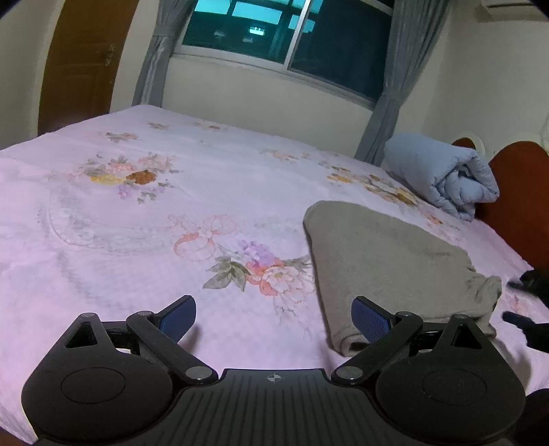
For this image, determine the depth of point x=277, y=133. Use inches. The depth is 68.6 in.
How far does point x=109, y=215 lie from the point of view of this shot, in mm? I'd say 264 mm.
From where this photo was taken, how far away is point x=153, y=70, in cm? The depth is 126.3 cm.
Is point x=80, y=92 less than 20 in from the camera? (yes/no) No.
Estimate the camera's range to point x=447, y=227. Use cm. I'd say 76.9 cm.
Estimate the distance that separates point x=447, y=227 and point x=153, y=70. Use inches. I get 72.1 in.
